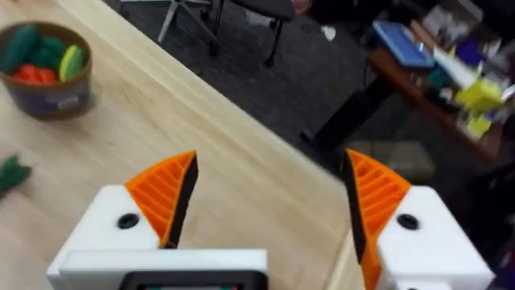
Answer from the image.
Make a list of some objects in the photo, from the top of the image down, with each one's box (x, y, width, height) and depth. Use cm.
1. brown desk: [0, 0, 363, 290], 58.8 cm
2. brown bowl: [0, 21, 92, 98], 49.1 cm
3. blue tablet: [373, 21, 62, 47], 144.1 cm
4. green toy vegetable: [0, 24, 41, 50], 47.0 cm
5. green toy vegetable: [29, 37, 37, 35], 49.6 cm
6. green toy vegetable: [59, 45, 25, 36], 49.0 cm
7. brown desk: [309, 48, 193, 115], 127.7 cm
8. red toy vegetable: [14, 64, 42, 21], 47.2 cm
9. yellow box: [456, 78, 47, 34], 124.8 cm
10. green toy vegetable: [0, 155, 31, 38], 43.3 cm

